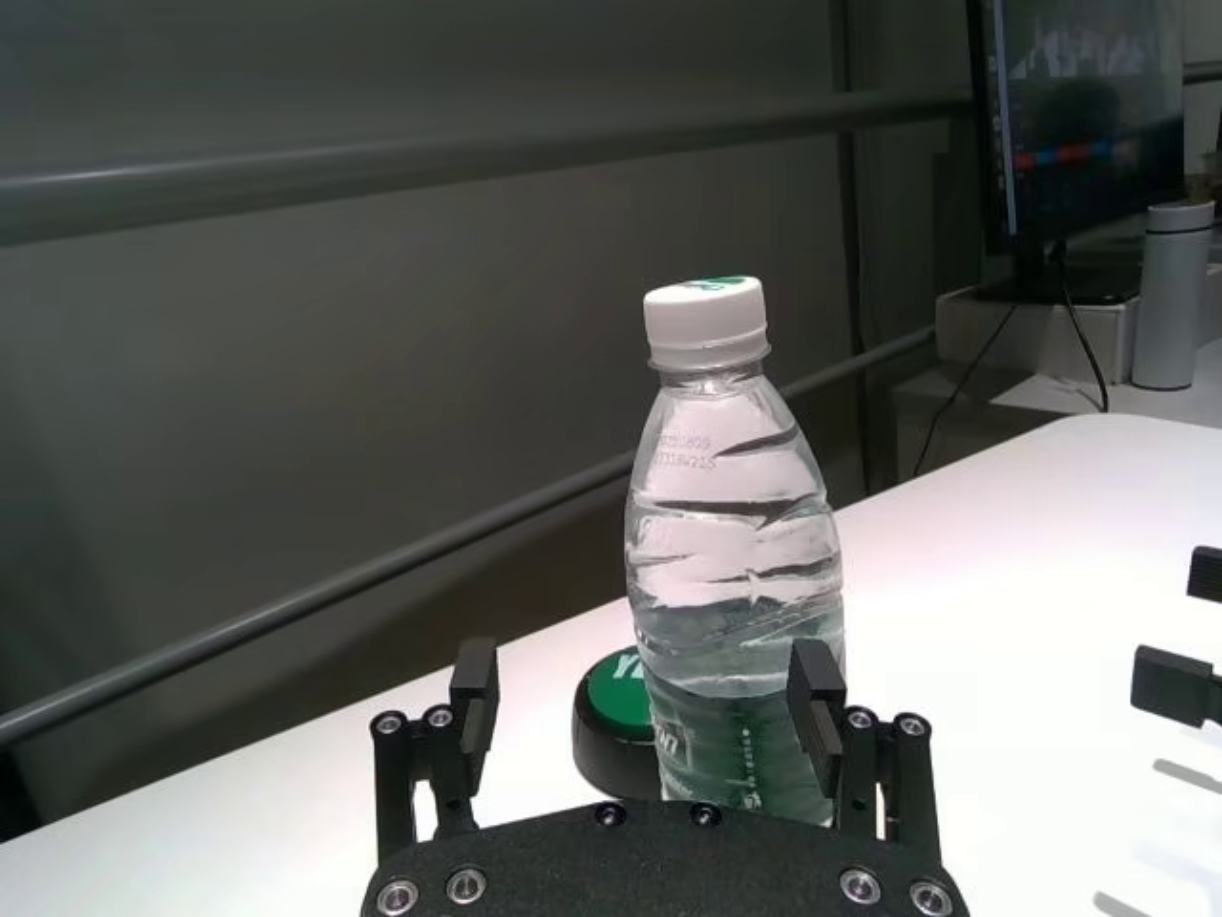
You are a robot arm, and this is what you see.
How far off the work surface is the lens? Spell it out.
Twenty-five centimetres.

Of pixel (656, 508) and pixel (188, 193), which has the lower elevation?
Pixel (656, 508).

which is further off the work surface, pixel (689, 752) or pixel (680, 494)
Pixel (680, 494).

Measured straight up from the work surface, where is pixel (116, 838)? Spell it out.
Zero centimetres.

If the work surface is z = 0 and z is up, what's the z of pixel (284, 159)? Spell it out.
Thirty-one centimetres.

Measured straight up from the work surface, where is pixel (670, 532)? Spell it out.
Sixteen centimetres.

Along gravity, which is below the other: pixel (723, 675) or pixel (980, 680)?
Pixel (980, 680).

